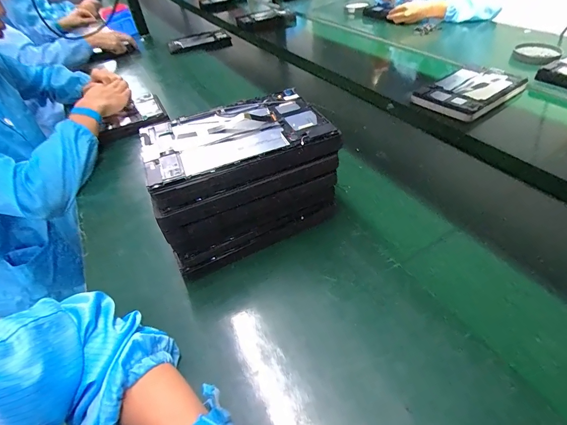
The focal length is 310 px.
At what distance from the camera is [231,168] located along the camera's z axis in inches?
14.80

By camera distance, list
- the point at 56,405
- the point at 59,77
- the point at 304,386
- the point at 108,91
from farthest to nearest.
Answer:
1. the point at 59,77
2. the point at 108,91
3. the point at 304,386
4. the point at 56,405

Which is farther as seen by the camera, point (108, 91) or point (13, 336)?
point (108, 91)

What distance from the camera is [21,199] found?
0.608 metres

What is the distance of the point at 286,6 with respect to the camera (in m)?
1.953

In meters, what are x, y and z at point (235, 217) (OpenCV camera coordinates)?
(-0.064, 0.006, 0.416)

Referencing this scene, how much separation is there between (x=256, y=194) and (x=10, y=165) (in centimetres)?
53.3

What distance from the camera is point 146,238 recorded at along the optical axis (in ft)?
1.765

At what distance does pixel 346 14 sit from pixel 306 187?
4.636 ft

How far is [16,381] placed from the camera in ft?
0.781

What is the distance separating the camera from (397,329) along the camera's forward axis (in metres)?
0.365

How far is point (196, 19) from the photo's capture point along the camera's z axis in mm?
2204

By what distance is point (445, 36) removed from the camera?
1.313 m

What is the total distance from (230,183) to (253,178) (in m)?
0.030

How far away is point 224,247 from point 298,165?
0.155 m

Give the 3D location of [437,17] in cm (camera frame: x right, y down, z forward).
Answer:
(62.1, -78.7, 126.5)

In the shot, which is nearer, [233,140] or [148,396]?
[148,396]

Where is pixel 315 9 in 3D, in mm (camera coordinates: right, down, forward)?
(204, -1292, 1995)

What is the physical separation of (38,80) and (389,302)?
1.310 m

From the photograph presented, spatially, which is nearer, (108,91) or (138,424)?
(138,424)

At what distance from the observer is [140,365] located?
31.0cm

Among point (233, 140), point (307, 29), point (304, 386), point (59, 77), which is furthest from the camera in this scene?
point (307, 29)

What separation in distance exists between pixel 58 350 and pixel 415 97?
0.841 metres
